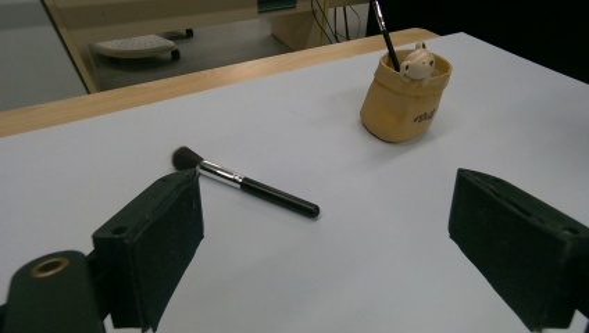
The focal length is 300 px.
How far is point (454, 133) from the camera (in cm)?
35.4
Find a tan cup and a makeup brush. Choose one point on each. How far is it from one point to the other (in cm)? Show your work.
Tan cup: at (402, 101), depth ~ 30.2 cm
Makeup brush: at (186, 160), depth ~ 28.3 cm
Difference in the image plane ~ 21.7 cm
Depth difference = 30.2 - 28.3 = 1.9 cm
Total distance = sqrt(difference in the image plane**2 + depth difference**2) = sqrt(21.7**2 + 1.9**2) = 21.8 cm
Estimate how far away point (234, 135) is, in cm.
33.5
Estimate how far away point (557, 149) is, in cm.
34.1
